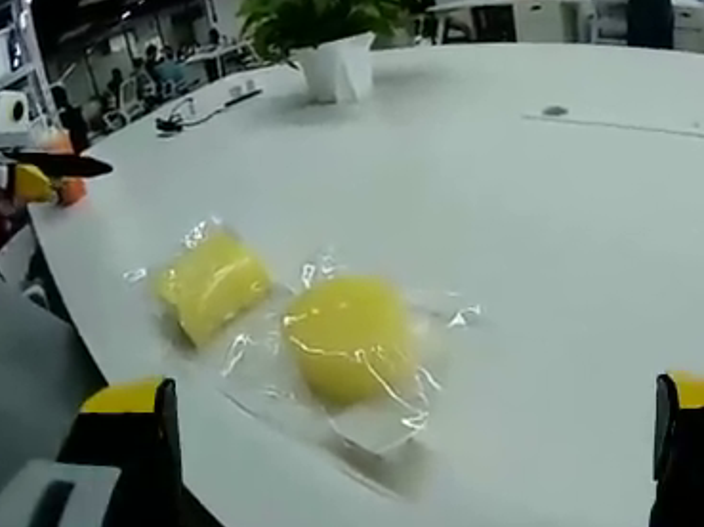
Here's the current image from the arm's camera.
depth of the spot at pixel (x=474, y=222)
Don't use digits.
thirty-five centimetres
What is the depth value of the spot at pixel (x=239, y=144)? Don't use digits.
seventy-two centimetres
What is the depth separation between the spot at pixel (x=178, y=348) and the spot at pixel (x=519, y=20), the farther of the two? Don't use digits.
two hundred eighteen centimetres
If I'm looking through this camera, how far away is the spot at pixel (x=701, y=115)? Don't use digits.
thirty-nine centimetres
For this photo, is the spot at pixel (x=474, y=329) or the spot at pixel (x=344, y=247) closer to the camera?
the spot at pixel (x=474, y=329)
